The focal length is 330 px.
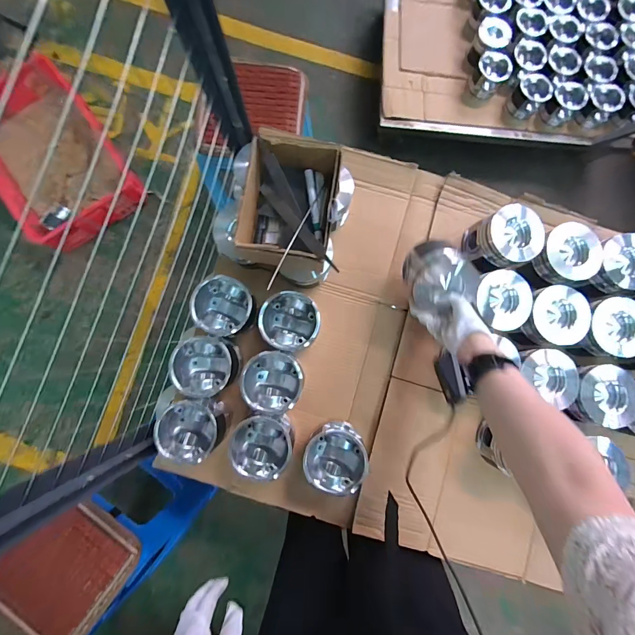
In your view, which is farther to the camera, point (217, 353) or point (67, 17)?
point (67, 17)

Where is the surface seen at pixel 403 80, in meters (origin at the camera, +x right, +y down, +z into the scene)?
(0.323, -0.891, 1.221)

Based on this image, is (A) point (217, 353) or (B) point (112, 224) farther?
(B) point (112, 224)

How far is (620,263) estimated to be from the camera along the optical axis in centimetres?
65.2

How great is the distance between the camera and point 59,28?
4.266 feet

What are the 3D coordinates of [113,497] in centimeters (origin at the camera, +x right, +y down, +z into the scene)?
(-73.2, 64.4, 116.8)

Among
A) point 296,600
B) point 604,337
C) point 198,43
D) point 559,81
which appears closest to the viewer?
point 198,43

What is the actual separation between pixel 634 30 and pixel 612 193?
22.42 inches

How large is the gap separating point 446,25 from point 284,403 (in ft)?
5.12

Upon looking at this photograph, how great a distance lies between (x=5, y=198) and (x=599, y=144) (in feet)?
7.42

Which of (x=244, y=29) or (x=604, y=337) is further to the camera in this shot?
(x=244, y=29)

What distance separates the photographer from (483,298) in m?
0.60

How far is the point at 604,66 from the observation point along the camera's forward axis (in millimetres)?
1178

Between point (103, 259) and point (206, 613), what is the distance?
1252mm

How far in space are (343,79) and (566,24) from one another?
0.84 meters

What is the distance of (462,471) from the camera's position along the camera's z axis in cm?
66.6

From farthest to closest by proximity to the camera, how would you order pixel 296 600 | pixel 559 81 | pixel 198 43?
pixel 559 81
pixel 296 600
pixel 198 43

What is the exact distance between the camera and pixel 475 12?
3.992 feet

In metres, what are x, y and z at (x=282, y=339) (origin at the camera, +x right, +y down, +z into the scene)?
(-0.065, 0.041, 0.612)

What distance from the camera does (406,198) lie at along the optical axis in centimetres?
72.2

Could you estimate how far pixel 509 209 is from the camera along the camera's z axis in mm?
615

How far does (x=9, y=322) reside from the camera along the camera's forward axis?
1323 mm

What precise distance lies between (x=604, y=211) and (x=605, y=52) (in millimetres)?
579
